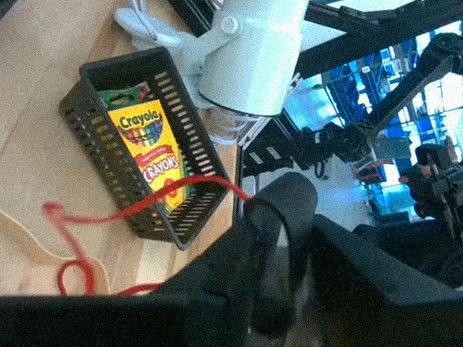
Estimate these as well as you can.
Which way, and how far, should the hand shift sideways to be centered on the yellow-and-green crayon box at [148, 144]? 10.3 centimeters to the left
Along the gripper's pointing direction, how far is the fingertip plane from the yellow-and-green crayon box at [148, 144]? about 17.7 centimeters
